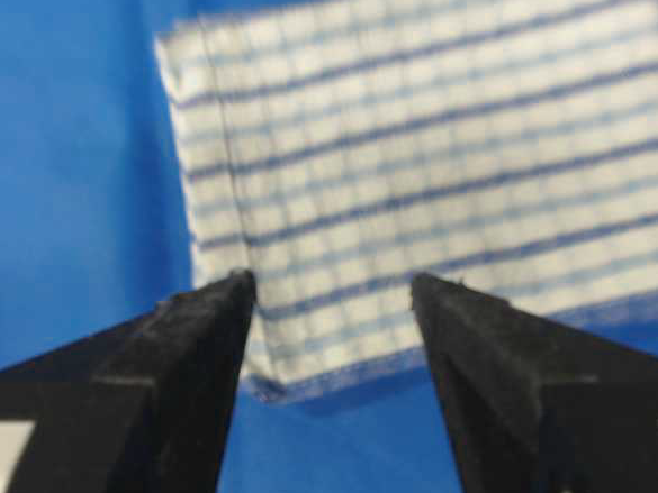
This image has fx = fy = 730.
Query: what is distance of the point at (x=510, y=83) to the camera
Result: about 10.6 in
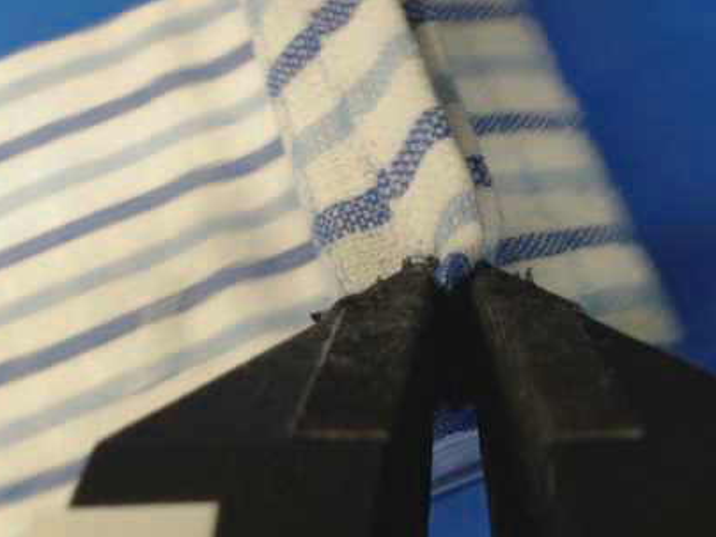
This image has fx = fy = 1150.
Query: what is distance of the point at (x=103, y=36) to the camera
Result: about 10.4 in
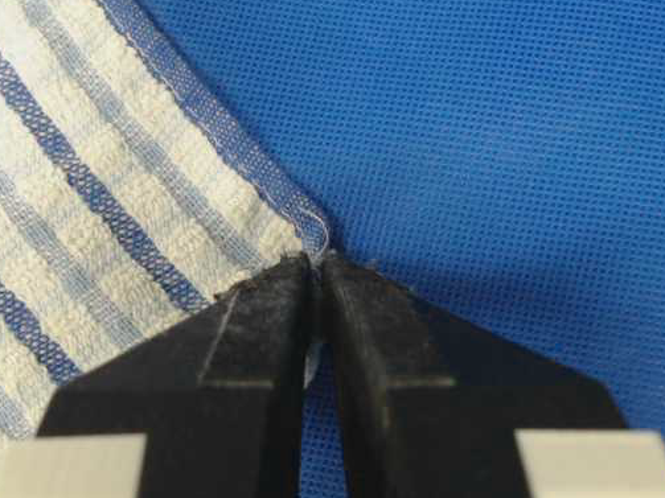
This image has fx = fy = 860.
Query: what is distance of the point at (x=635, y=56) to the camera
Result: about 6.1 in
